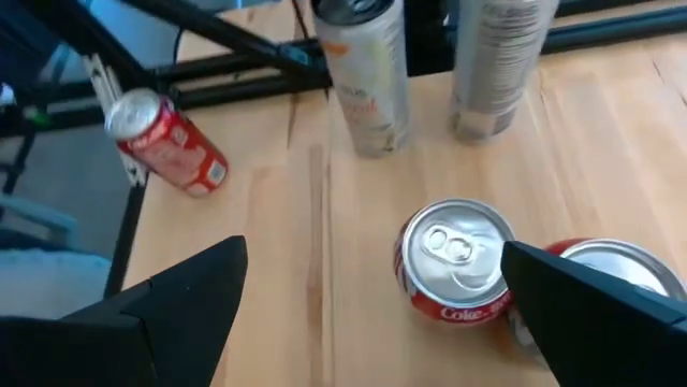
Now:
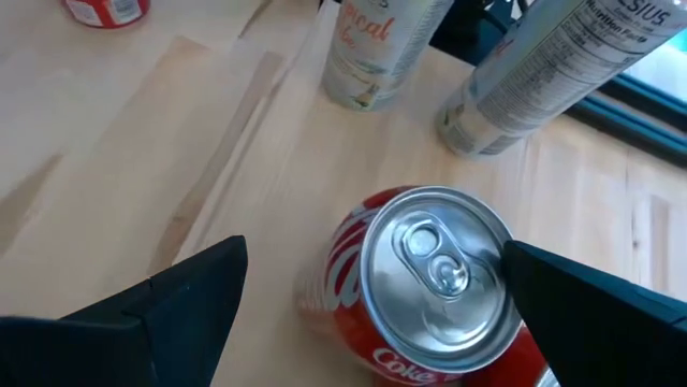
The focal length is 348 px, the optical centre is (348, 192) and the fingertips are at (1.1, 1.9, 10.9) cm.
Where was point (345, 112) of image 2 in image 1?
[380, 161]
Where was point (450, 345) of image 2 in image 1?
[482, 288]
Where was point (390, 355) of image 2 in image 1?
[449, 310]
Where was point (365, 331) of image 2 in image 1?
[430, 304]
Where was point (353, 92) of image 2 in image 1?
[379, 147]
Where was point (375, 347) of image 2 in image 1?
[440, 310]
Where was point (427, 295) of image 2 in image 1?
[452, 268]
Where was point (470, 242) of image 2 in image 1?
[468, 224]
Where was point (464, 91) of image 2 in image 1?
[453, 101]
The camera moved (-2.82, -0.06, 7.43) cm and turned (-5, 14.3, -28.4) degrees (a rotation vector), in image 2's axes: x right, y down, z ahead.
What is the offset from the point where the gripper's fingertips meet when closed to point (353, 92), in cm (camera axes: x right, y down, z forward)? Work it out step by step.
In image 1: (379, 147)
Lens distortion: small
Corrected for the turn = (379, 147) rotated by (5, -14.3, 28.4) degrees = (321, 116)
Shift in x = 321 − 353 = -32 px
Pixels from centre = 321 − 348 = -27 px
Depth = (focal length × move right − pixels from centre × move ahead) ÷ shift = (348 × (-2.82) − (-27) × 7.43) ÷ (-32) = (-981.36 − (-200.61)) ÷ (-32) = -780.75 ÷ (-32) = 24.4 cm
Right of the camera = (x − centre x) × depth ÷ focal length = (353 − 348) × 24.4 ÷ 348 = 0.4 cm
Down from the camera = (y − centre y) × depth ÷ focal length = (92 − 192) × 24.4 ÷ 348 = -7.0 cm
Offset = (right, down, depth) − fingertips = (0.4, -7.0, 24.4) − (1.1, 1.9, 10.9) = (-0.7, -8.9, 13.5) cm
Between the fingers? no
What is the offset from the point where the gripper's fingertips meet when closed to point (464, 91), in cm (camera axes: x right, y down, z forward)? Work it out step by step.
In image 1: (453, 101)
Lens distortion: small
Corrected for the turn = (453, 101) rotated by (5, -14.3, 28.4) degrees = (404, 114)
Shift in x = 404 − 464 = -60 px
Pixels from centre = 404 − 348 = 56 px
Depth = (focal length × move right − pixels from centre × move ahead) ÷ shift = (348 × (-2.82) − 56 × 7.43) ÷ (-60) = (-981.36 − 416.08) ÷ (-60) = -1397.44 ÷ (-60) = 23.3 cm
Right of the camera = (x − centre x) × depth ÷ focal length = (464 − 348) × 23.3 ÷ 348 = 7.8 cm
Down from the camera = (y − centre y) × depth ÷ focal length = (91 − 192) × 23.3 ÷ 348 = -6.8 cm
Offset = (right, down, depth) − fingertips = (7.8, -6.8, 23.3) − (1.1, 1.9, 10.9) = (6.7, -8.7, 12.4) cm
Between the fingers? no
